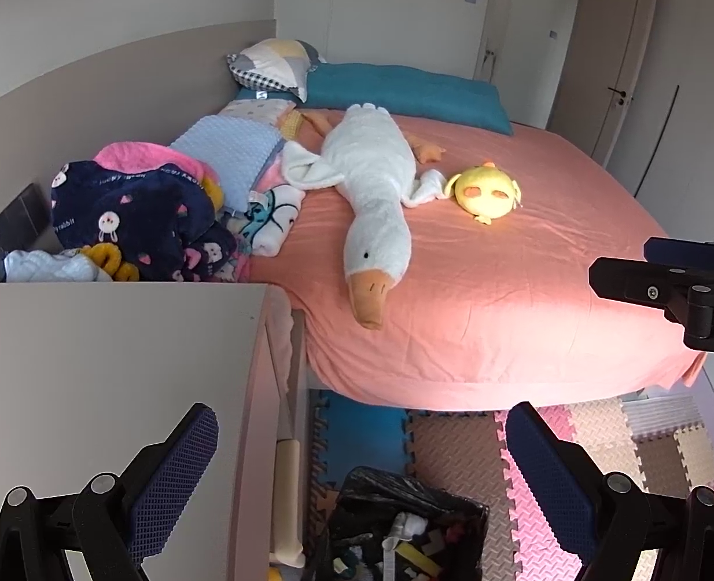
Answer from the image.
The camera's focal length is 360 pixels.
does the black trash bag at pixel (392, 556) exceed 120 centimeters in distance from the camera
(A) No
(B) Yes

A

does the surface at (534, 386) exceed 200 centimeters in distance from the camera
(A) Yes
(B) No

B

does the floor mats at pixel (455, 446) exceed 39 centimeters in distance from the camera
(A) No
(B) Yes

B

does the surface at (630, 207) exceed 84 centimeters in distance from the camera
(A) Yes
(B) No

A

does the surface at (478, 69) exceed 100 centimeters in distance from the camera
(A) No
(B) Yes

B

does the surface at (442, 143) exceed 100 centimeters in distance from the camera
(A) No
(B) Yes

B

